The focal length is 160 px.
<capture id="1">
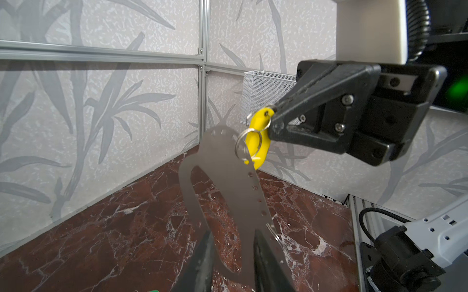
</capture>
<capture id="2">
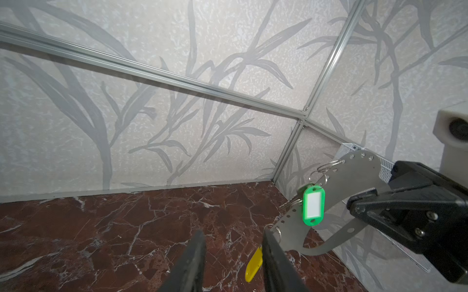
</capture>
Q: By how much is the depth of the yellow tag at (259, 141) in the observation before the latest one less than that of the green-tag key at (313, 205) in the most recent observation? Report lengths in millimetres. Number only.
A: 48
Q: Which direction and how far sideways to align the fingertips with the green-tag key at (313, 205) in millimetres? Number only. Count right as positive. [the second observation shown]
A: +85
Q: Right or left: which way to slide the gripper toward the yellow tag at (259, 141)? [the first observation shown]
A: right
